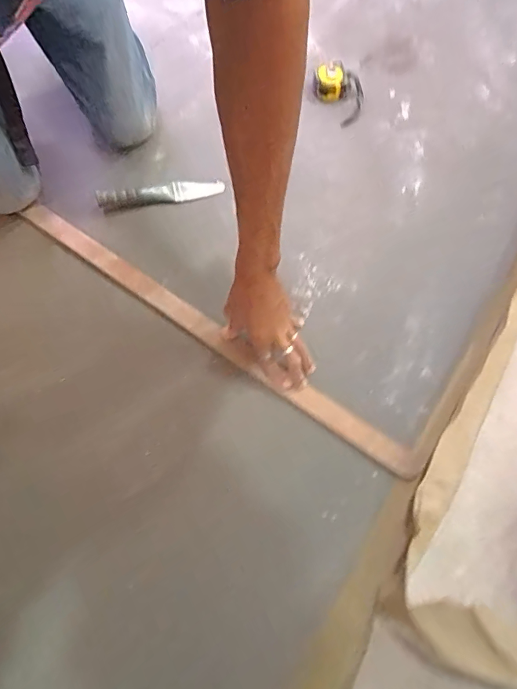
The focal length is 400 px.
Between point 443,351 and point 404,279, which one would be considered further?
point 404,279

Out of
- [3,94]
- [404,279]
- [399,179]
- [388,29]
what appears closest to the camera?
[3,94]

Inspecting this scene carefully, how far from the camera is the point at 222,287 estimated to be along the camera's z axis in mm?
607

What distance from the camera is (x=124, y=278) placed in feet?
1.95

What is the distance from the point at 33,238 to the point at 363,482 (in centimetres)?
59.9

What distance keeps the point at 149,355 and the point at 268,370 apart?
0.17 m

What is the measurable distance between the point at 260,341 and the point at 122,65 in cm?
42.8

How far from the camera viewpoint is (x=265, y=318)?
497 mm

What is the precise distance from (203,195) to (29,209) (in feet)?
0.89

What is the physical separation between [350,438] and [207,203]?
0.43 m

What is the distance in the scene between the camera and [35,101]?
668 mm

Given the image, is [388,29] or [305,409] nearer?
[305,409]

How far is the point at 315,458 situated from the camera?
53.7cm

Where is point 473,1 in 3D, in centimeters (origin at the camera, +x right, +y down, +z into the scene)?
(47.5, -75.9, 89.4)

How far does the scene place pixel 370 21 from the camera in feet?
2.77

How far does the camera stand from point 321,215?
0.67 m

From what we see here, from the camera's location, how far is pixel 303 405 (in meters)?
0.53

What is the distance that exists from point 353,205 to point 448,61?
442 millimetres

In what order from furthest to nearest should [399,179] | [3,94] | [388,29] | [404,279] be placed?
[388,29] > [399,179] > [404,279] > [3,94]

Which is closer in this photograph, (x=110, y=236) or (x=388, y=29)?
(x=110, y=236)

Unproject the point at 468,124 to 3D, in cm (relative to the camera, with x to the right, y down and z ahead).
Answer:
(40.6, -42.6, 78.2)

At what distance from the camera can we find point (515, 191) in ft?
2.27

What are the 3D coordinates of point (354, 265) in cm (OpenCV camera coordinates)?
(15.1, -12.4, 63.5)
